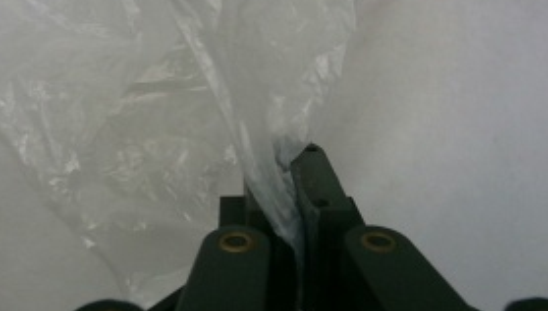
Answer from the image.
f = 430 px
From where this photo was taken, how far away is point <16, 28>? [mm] 150 mm
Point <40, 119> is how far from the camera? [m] 0.135 m
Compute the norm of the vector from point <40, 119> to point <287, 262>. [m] 0.099 m
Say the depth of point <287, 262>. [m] 0.085 m
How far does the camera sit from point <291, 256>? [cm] 8.6 cm
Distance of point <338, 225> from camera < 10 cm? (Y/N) Y
